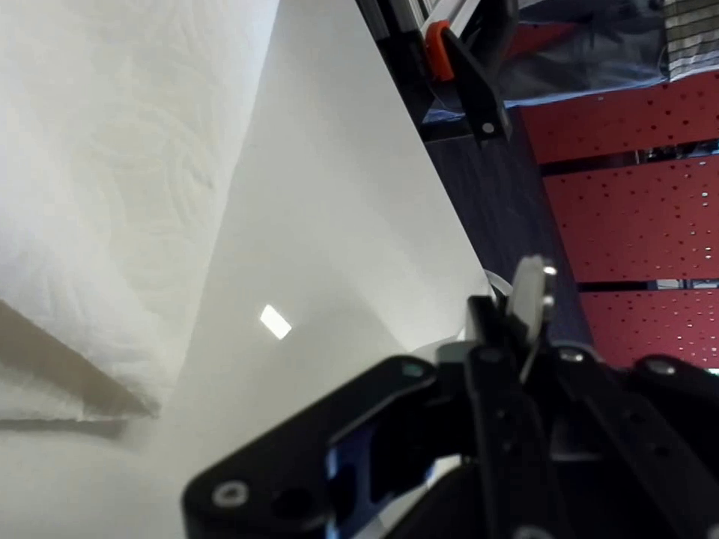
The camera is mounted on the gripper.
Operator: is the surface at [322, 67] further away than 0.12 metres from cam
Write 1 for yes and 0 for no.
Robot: 1
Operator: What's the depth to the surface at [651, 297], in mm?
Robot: approximately 4391 millimetres
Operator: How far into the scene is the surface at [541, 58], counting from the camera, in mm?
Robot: approximately 1597 millimetres
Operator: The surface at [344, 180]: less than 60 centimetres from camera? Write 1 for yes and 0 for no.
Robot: 1
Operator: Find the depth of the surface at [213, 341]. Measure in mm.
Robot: approximately 211 millimetres
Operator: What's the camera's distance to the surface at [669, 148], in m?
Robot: approximately 3.469 metres
